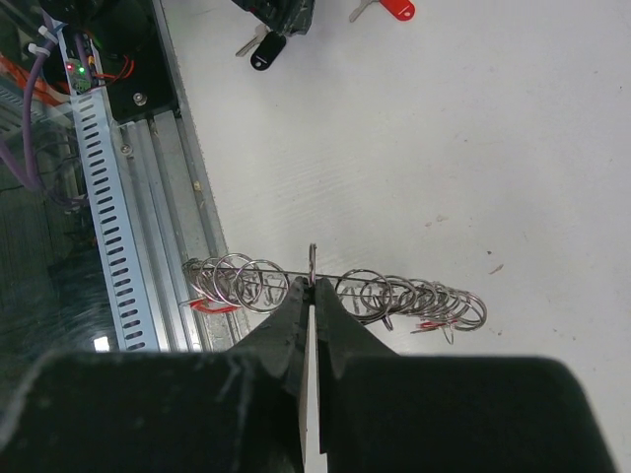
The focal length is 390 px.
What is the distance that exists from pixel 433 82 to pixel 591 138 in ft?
0.52

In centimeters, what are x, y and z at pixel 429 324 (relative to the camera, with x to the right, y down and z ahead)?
(10.0, 7.6, 34.2)

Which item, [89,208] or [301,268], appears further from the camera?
[89,208]

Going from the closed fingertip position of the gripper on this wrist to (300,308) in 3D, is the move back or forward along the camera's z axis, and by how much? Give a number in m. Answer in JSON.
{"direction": "back", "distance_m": 0.042}

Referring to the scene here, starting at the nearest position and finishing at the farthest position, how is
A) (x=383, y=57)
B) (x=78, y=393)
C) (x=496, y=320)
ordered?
(x=78, y=393), (x=496, y=320), (x=383, y=57)

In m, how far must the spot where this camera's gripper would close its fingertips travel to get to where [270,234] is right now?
0.23

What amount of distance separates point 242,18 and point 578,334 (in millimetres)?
458

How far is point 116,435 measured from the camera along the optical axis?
0.098ft

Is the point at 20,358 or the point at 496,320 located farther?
the point at 20,358

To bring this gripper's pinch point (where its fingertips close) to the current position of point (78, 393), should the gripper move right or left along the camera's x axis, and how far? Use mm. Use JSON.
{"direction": "left", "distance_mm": 19}

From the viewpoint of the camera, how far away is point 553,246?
346 mm

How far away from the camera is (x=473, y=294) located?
34.4cm

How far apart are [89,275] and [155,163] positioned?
132mm

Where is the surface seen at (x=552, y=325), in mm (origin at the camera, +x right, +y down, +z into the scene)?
(207, 76, 334)

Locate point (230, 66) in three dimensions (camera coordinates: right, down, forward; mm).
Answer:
(-93, -185, 408)

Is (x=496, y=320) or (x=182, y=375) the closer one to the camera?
(x=182, y=375)

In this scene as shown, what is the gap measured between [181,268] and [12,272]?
7.24 inches

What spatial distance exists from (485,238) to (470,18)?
23.2cm

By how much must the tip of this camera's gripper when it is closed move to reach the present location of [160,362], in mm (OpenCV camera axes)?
(-12, -7, -116)

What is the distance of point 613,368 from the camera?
0.32 meters

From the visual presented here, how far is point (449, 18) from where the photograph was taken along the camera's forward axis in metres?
0.40

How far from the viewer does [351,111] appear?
1.267 feet

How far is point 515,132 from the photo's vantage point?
36.8 cm

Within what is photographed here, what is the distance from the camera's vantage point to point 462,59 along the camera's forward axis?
0.39m

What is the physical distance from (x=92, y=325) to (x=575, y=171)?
0.48 m

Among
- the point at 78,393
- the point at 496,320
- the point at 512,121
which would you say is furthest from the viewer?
the point at 512,121

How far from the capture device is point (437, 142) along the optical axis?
1.222ft
